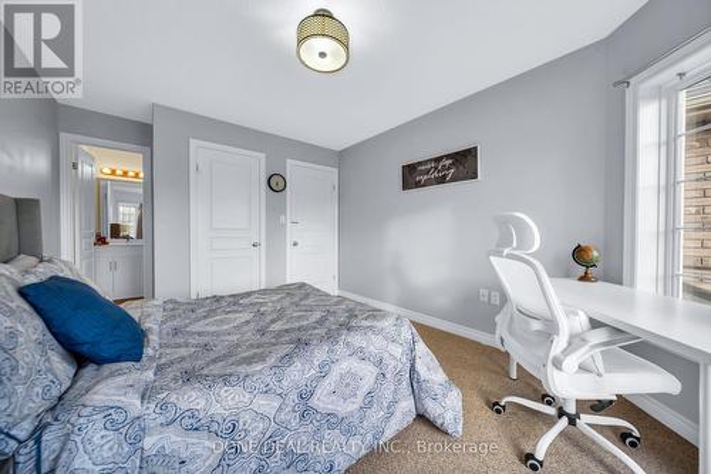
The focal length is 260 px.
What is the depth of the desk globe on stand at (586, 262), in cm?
174.0
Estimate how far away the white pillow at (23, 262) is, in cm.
141.7
